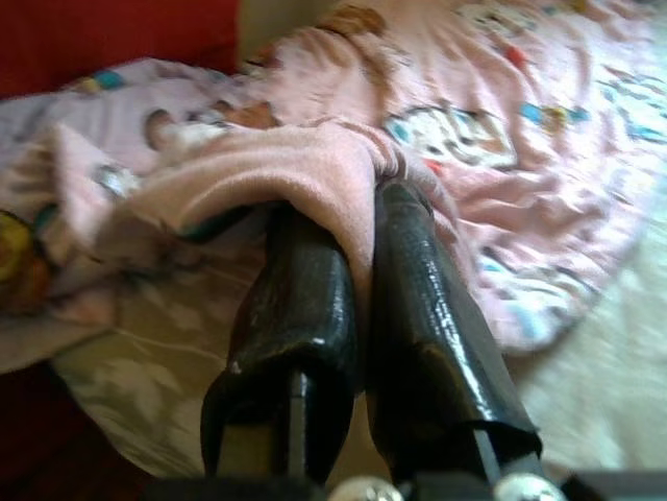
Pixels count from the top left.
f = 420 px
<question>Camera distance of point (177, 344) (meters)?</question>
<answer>0.386 m</answer>
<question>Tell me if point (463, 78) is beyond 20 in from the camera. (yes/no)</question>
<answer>Yes</answer>
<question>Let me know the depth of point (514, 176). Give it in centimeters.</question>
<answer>48.1 cm</answer>
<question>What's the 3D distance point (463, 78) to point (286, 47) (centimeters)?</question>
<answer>32.7 cm</answer>
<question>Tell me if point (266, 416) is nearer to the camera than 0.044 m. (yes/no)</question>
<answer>No</answer>
